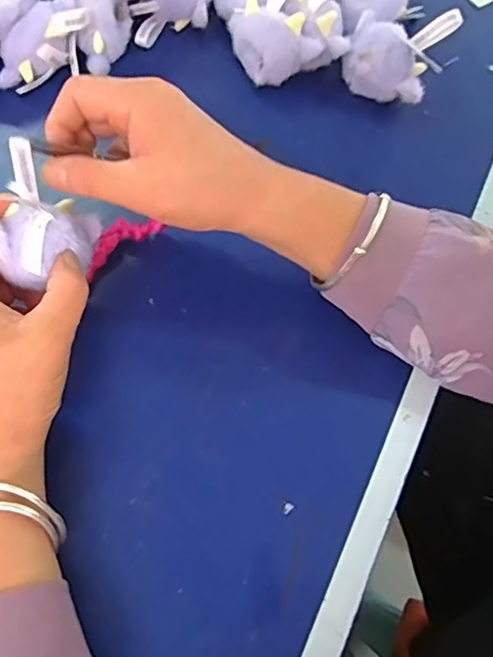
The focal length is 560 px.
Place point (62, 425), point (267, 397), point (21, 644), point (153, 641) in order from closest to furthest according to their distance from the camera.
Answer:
point (21, 644) < point (153, 641) < point (62, 425) < point (267, 397)

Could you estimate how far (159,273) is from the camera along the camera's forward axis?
38.7cm

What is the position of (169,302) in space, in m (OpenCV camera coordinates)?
(-0.055, -0.017, 0.380)

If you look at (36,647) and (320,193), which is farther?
(320,193)

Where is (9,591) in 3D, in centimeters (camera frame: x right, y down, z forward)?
(-11.3, 12.5, 24.6)

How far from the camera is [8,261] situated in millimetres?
300

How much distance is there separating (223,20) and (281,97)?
8.2 cm

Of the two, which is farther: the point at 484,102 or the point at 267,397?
the point at 484,102

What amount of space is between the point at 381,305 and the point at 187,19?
300 millimetres

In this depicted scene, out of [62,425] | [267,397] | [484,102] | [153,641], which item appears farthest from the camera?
[484,102]

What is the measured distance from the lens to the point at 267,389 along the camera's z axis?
14.36 inches

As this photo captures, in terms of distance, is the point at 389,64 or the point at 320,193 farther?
the point at 389,64

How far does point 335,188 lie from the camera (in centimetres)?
33.8

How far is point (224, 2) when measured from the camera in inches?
18.36

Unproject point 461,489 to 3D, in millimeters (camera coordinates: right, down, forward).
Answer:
(167, 131, 467)

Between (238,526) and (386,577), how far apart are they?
595mm

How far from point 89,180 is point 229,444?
176 mm

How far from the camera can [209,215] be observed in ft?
1.04

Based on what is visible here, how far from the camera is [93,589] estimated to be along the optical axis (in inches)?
11.42

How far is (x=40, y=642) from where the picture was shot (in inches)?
9.50

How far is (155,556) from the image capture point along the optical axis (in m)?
0.31

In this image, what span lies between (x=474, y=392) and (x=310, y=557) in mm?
144

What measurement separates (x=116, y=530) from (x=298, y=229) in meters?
0.20
